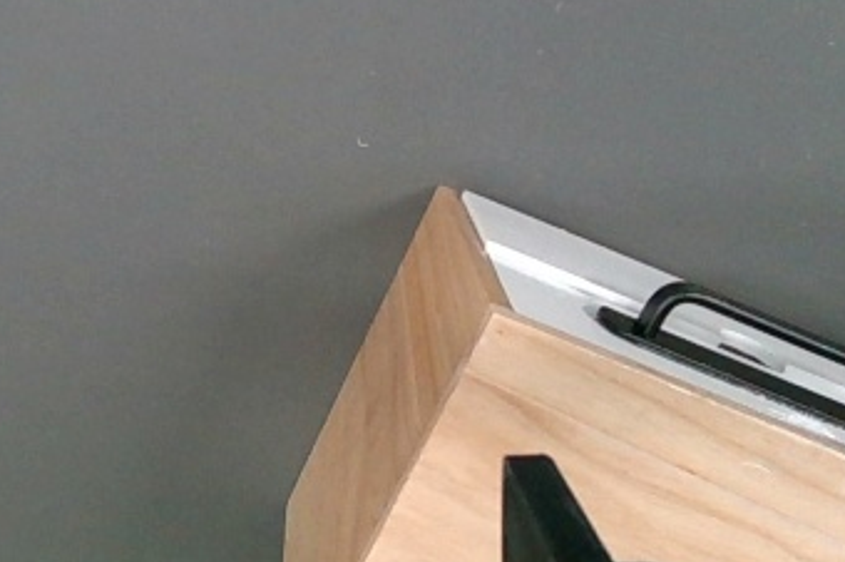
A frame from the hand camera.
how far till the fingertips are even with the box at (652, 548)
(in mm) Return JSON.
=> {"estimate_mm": 263}
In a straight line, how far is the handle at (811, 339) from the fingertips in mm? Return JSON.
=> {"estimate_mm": 436}
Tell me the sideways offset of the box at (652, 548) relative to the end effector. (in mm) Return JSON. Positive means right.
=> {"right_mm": 177}
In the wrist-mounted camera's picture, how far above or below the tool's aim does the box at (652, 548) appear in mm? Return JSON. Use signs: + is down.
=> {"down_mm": 140}
